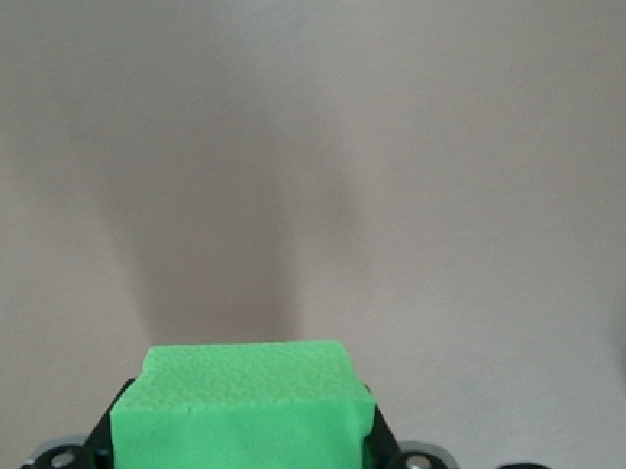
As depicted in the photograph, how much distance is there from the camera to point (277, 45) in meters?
0.240

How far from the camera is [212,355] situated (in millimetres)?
166

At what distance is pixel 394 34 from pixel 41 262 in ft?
0.615

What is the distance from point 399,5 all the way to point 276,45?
5.5cm

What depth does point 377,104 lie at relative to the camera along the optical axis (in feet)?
0.790

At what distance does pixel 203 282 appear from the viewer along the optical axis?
0.816 ft

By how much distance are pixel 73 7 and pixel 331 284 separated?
0.553 feet

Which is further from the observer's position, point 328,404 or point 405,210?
point 405,210

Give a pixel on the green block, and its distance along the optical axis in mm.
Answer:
(242,450), 133 mm

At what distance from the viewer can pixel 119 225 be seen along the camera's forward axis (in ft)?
0.814

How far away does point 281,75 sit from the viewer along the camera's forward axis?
24.1 cm

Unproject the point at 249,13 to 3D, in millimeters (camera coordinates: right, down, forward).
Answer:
(-27, -96, 240)

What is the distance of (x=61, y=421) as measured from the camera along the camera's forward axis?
25.6 centimetres

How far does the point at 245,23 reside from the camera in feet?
0.787

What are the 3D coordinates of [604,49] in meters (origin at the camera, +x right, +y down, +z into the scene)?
(0.121, -0.077, 0.236)

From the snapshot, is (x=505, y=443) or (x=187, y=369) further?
(x=505, y=443)

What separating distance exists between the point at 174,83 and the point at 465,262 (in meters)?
0.149
